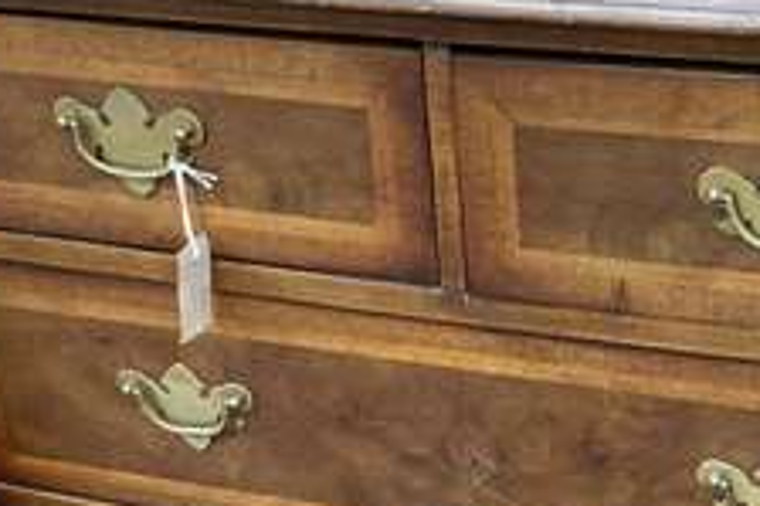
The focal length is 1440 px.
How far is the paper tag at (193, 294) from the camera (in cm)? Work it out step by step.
Endpoints: (191, 234), (197, 339)
True span: about 6.8 cm
Apparent span = sqrt((197 - 191)^2 + (339 - 234)^2) = 105 px
Distance = focal length * true span / apparent span = 1440 * 6.8 / 105 = 93.3 cm
